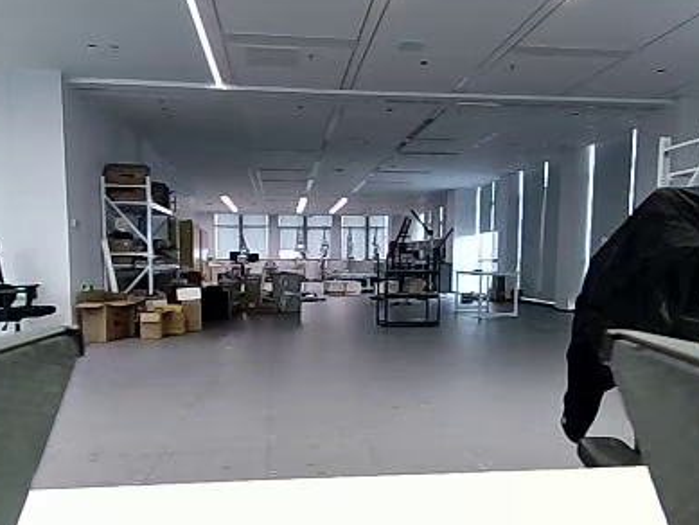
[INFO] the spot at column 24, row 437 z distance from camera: 3.1 inches
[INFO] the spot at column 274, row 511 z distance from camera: 14.9 inches
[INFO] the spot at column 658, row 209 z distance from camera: 46.3 inches
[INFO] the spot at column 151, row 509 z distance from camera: 14.9 inches
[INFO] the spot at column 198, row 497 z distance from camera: 15.7 inches
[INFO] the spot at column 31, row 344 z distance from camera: 3.3 inches
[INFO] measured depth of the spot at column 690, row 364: 2.9 inches
